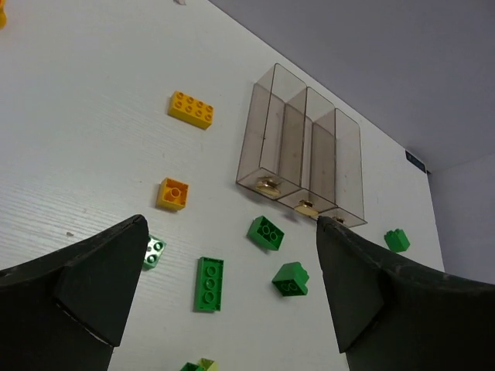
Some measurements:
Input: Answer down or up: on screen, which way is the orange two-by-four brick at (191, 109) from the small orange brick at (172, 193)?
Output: up
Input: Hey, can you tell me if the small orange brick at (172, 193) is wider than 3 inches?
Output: no
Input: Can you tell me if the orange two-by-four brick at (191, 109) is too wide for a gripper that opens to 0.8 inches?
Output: yes
